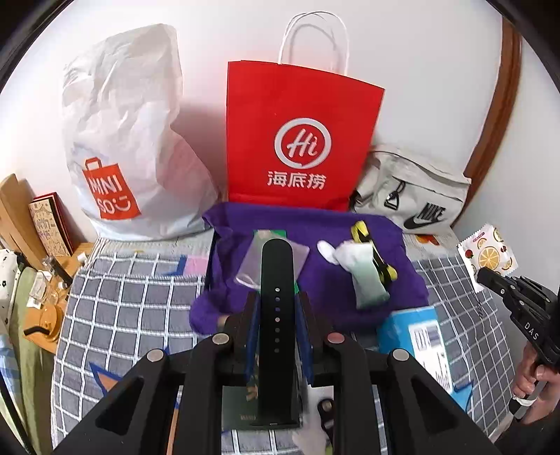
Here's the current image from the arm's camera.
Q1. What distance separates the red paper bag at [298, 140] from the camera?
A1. 29.2cm

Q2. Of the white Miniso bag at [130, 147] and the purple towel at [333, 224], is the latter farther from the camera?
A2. yep

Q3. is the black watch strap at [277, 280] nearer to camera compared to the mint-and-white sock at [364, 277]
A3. yep

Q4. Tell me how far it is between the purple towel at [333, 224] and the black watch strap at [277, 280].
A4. 28.8cm

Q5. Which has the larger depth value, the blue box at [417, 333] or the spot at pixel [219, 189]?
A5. the spot at pixel [219, 189]

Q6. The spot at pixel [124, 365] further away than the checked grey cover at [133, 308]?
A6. nope

